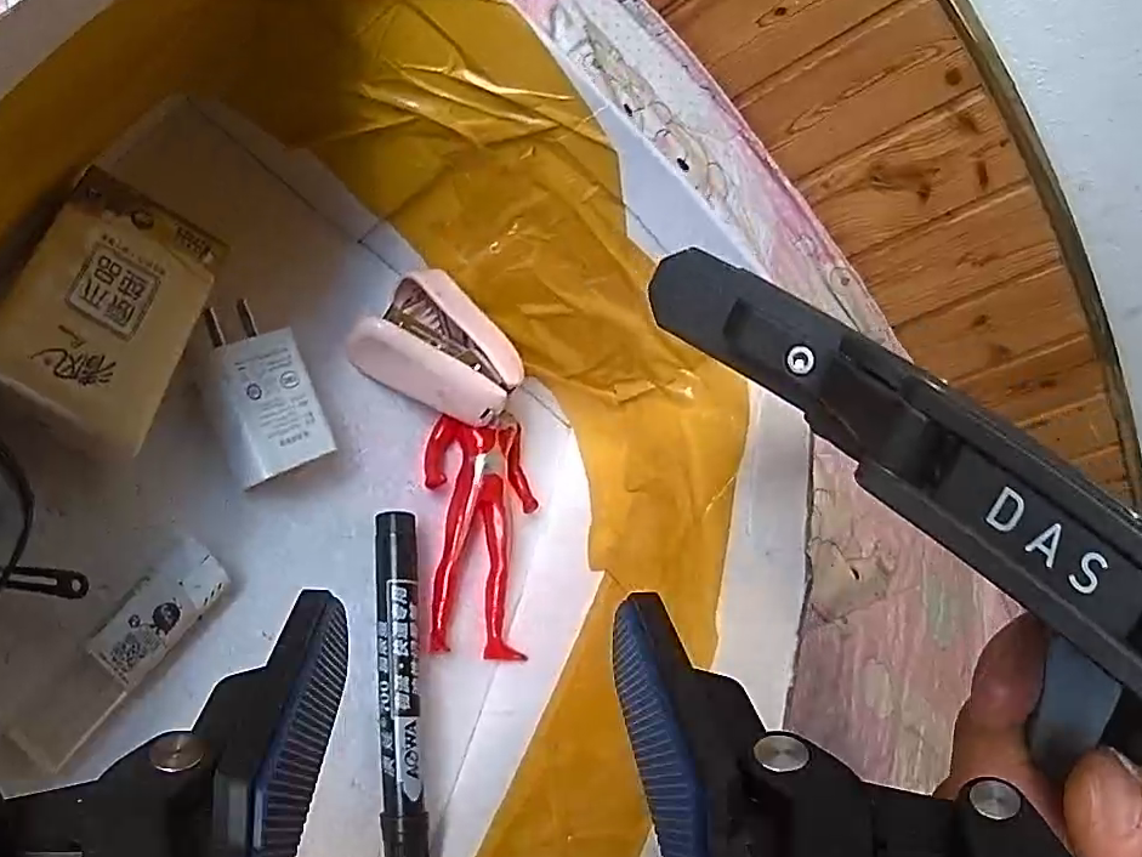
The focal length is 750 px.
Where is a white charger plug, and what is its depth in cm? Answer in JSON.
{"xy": [271, 407], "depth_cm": 22.0}
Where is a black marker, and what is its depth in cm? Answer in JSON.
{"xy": [403, 709], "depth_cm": 22.8}
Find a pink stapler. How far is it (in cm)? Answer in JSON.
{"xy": [438, 347], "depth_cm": 25.8}
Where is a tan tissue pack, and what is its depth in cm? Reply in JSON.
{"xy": [94, 321], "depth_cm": 18.4}
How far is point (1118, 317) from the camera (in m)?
0.518
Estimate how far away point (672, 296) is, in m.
0.152
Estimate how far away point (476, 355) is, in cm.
26.5
